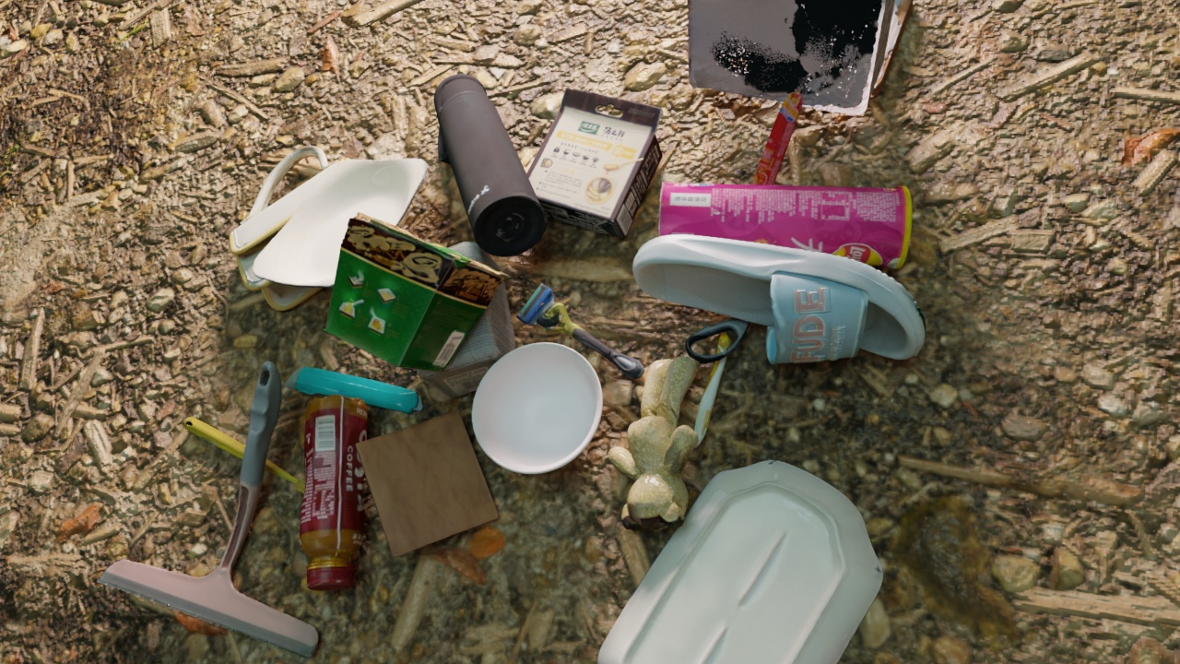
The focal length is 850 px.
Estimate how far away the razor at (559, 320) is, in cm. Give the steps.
Opposite edges: (528, 298), (635, 379)
True span parallel to the image plane ~ 12.6 cm
Apparent span = sqrt((635 - 528)**2 + (379 - 298)**2) = 134 px
Depth = focal length * true span / apparent span = 850 * 12.6 / 134 = 79.9 cm
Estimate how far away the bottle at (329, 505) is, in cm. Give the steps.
Opposite edges: (335, 396), (330, 591)
True span parallel to the image plane ~ 18.2 cm
Apparent span = sqrt((335 - 330)**2 + (591 - 396)**2) = 195 px
Depth = focal length * true span / apparent span = 850 * 18.2 / 195 = 79.3 cm
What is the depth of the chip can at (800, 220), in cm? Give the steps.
Opposite edges: (658, 223), (911, 228)
True span parallel to the image plane ~ 22.3 cm
Apparent span = sqrt((911 - 658)**2 + (228 - 223)**2) = 253 px
Depth = focal length * true span / apparent span = 850 * 22.3 / 253 = 74.9 cm
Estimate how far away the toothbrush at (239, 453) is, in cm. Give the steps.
Opposite edges: (184, 419), (304, 486)
True span parallel to the image plane ~ 13.8 cm
Apparent span = sqrt((304 - 184)**2 + (486 - 419)**2) = 137 px
Depth = focal length * true span / apparent span = 850 * 13.8 / 137 = 85.6 cm
